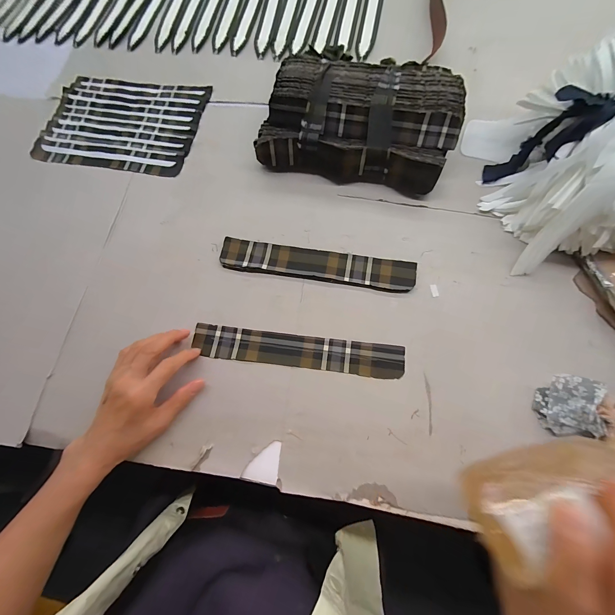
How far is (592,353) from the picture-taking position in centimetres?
34.9

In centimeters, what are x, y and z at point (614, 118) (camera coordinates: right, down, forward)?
(33.5, -20.6, 31.8)

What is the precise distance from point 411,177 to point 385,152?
50 mm

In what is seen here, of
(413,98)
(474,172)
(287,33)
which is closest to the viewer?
(413,98)

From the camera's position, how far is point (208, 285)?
0.395m

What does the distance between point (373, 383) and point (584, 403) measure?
0.688 feet

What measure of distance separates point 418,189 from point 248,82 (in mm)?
366

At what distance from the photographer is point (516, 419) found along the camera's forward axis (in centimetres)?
32.4

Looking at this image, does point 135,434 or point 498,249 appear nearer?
point 135,434

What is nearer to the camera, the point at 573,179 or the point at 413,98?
the point at 573,179

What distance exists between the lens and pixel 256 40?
55.7 centimetres

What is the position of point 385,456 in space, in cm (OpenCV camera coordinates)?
(8.5, 16.3, 32.0)

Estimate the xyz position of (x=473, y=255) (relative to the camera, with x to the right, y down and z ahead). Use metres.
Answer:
(0.224, -0.070, 0.395)

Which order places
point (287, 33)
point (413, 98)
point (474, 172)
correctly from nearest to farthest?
point (413, 98) → point (474, 172) → point (287, 33)

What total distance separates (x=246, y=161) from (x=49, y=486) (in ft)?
1.565

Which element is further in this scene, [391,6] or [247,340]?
[391,6]

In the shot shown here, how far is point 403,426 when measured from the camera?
32.9 cm

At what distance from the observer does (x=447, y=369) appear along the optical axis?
0.343 meters

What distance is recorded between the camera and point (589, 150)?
12.85 inches

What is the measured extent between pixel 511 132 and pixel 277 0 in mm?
548

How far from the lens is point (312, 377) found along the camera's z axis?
0.350 meters

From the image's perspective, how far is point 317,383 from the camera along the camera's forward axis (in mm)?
347

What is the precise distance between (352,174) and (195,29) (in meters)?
0.475
